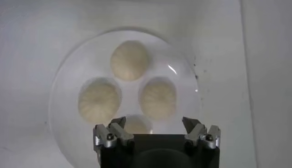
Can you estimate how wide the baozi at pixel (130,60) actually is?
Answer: 8.5 centimetres
